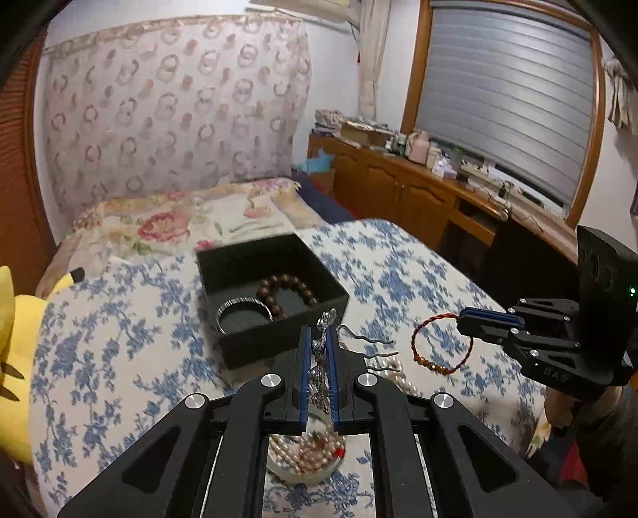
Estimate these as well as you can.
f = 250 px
What distance is the point at <134, 240> from the camera at? Give it in cm.
Answer:
around 79.5 cm
Does the point at <166, 109> appear closer to the camera than the point at <371, 273> in this picture? Reply YES or NO.
Answer:
NO
In this image, which is closer: the point at <194, 333> or the point at <404, 226>?
Answer:
the point at <194, 333>
